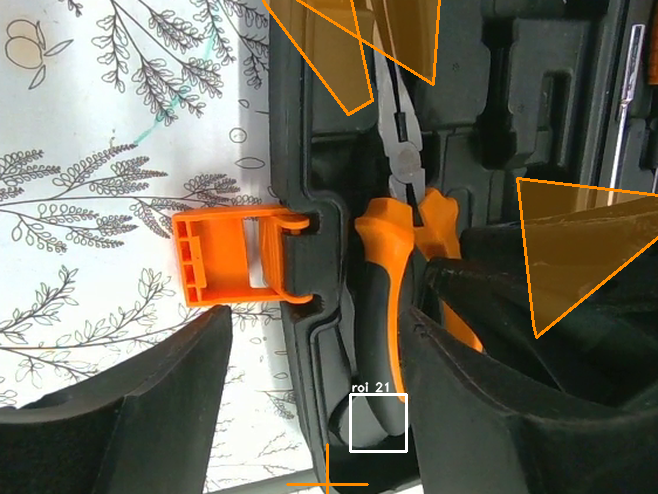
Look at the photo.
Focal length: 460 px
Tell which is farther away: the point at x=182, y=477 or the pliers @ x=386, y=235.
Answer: pliers @ x=386, y=235
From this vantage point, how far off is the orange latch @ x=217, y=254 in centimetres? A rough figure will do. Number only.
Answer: 17
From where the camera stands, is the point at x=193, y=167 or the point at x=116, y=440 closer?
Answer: point at x=116, y=440
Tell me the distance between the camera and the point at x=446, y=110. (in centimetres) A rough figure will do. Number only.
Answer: 18
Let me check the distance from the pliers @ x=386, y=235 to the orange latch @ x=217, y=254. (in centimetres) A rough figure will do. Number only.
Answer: 6
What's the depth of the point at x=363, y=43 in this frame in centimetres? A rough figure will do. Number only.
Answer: 15
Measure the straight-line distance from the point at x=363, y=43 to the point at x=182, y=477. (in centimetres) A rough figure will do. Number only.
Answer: 14
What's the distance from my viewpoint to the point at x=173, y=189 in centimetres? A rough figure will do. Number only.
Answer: 17
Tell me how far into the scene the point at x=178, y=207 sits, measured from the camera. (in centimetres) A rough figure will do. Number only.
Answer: 17
